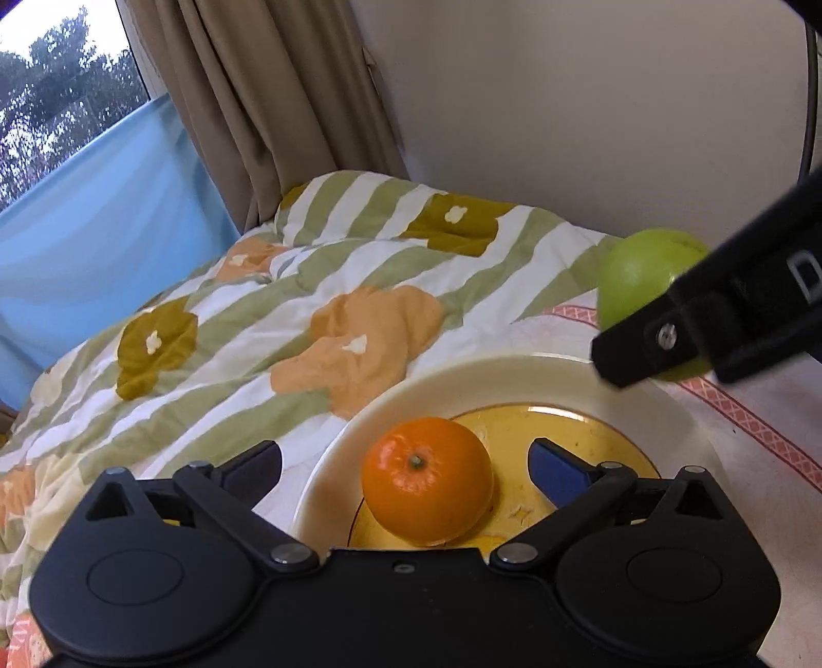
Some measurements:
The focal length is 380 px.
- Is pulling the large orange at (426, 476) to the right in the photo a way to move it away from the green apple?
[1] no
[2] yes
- [1] no
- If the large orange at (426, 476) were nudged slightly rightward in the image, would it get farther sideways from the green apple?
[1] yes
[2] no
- [2] no
